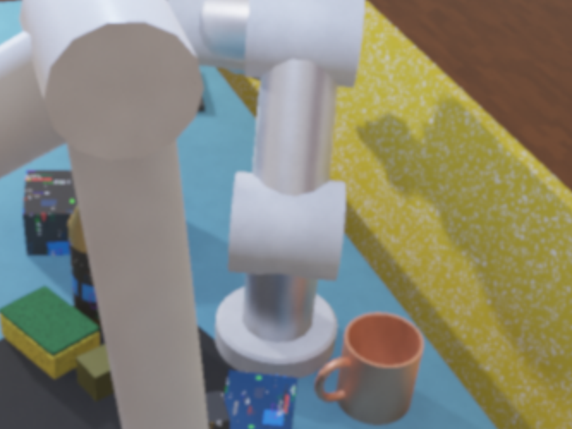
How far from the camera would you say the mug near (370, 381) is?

approximately 1.070 meters

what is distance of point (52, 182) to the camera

approximately 1.309 meters

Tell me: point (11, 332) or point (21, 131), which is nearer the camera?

point (21, 131)

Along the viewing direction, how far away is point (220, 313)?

approximately 1.182 meters

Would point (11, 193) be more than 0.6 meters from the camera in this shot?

yes

